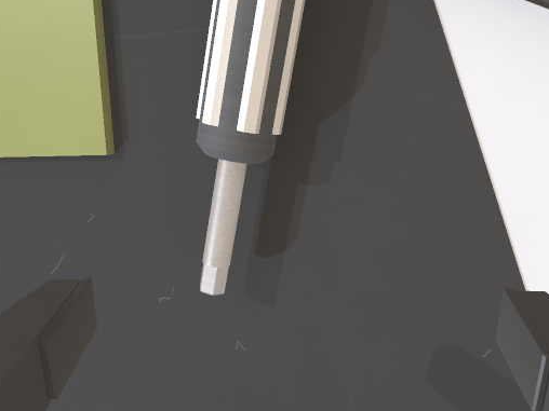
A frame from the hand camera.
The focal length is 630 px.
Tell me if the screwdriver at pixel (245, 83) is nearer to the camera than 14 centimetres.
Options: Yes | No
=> No
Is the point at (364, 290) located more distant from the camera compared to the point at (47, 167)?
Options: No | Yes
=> No
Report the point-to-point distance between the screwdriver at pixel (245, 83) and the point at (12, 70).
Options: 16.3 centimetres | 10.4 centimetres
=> 10.4 centimetres
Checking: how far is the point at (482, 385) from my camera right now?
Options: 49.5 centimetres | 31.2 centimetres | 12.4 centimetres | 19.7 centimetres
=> 19.7 centimetres
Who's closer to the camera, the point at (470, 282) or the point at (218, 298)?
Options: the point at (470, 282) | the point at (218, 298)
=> the point at (470, 282)
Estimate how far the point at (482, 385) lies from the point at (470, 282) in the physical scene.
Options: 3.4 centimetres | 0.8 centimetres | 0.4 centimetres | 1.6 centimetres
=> 3.4 centimetres
